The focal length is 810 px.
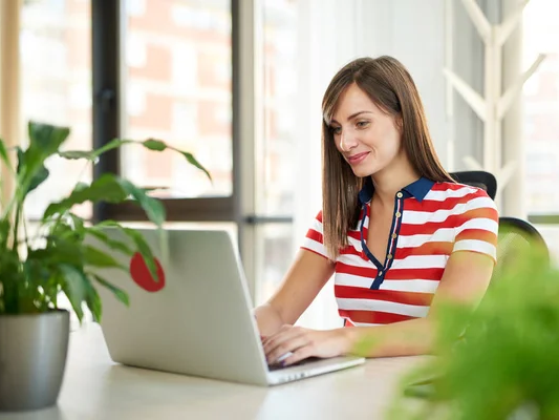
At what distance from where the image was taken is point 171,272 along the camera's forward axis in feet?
3.75

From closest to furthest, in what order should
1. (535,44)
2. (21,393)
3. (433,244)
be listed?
(21,393) → (433,244) → (535,44)

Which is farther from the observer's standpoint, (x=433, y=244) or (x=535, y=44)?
(x=535, y=44)

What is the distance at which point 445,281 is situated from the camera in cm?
153

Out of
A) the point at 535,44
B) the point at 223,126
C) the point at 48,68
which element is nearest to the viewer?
the point at 535,44

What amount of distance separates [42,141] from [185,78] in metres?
2.84

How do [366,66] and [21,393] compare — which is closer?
[21,393]

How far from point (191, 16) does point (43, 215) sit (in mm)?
2853

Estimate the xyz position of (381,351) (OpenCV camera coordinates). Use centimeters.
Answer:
(17, 23, 133)

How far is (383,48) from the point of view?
277 cm

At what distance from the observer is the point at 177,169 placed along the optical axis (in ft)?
12.5

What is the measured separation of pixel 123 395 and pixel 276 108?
2377 mm

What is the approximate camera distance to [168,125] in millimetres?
3805

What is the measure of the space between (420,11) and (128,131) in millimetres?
1947

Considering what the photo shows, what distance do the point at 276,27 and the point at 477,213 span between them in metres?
1.94

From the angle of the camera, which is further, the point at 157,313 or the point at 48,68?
the point at 48,68

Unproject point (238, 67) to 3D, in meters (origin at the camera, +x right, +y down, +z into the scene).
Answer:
(-0.17, -0.60, 3.41)

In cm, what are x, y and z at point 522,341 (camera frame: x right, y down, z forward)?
(11, 6, 36)

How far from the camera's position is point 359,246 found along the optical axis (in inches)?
70.7

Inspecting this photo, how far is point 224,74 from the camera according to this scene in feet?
11.8

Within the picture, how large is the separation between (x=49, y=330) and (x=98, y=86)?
11.2 feet

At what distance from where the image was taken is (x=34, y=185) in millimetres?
1020

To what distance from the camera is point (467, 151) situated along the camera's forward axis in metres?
2.64
